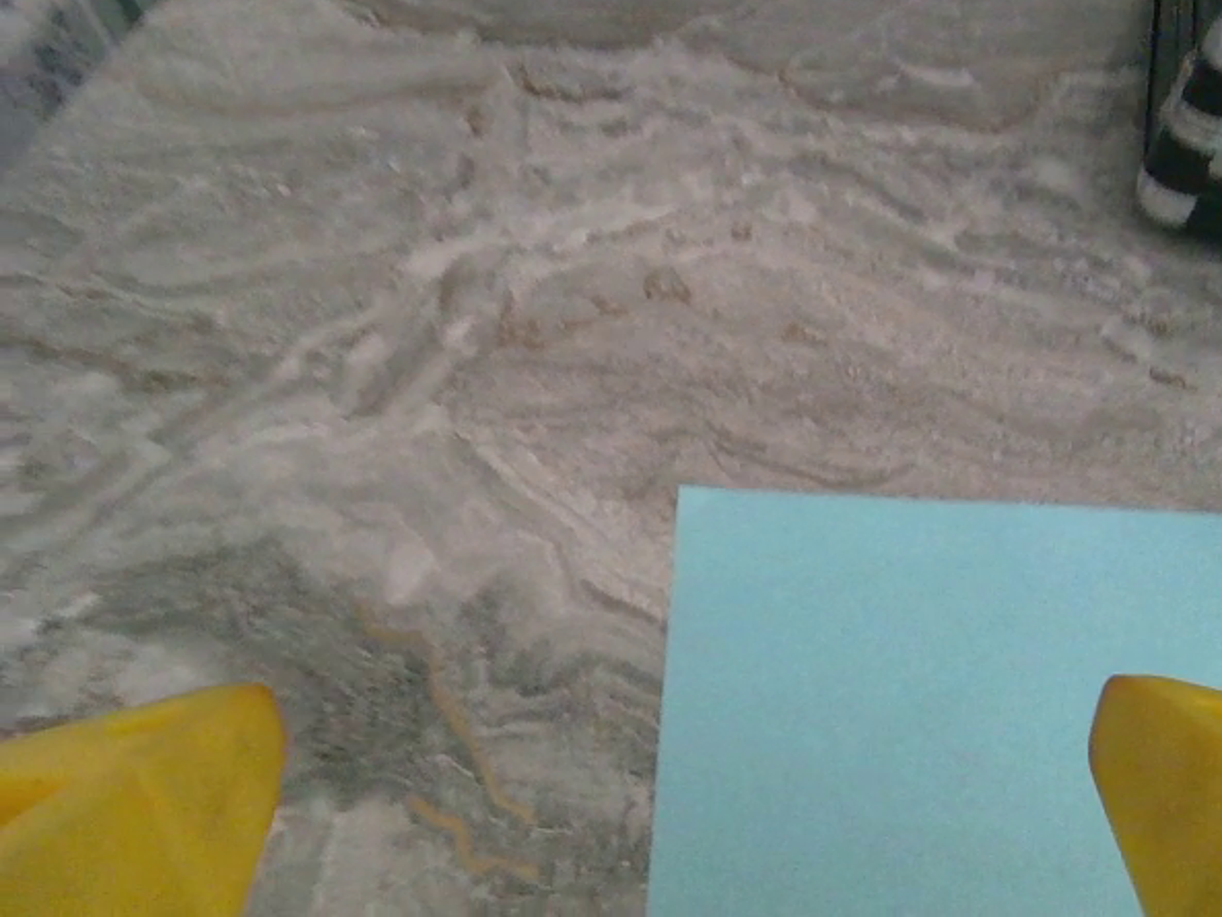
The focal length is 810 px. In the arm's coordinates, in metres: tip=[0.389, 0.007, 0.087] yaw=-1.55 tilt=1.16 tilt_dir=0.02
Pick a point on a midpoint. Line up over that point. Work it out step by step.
Midpoint: at (681, 814)
Spot straight below the gripper: (682, 869)
Error right in the image ≈ -0.001 m
Error up in the image ≈ 0.009 m
Image right, in the arm's axes = (cos(yaw), sin(yaw)) = (cos(-1.55), sin(-1.55)) = (0.021, -1.000)
Image up, in the arm's axes = (-sin(yaw), cos(yaw)) = (1.000, 0.021)
Move = error right * image right + error up * image up = -0.001 * (0.021, -1.000) + 0.009 * (1.000, 0.021) = (0.009, 0.001) m
Target = tip + move = (0.389, 0.007) + (0.009, 0.001) = (0.398, 0.008) m
Length of the move = sqrt(0.009^2 + 0.001^2) = 0.009 m
Lined up already (within 0.02 m)? 0.009 < 0.02, so yes
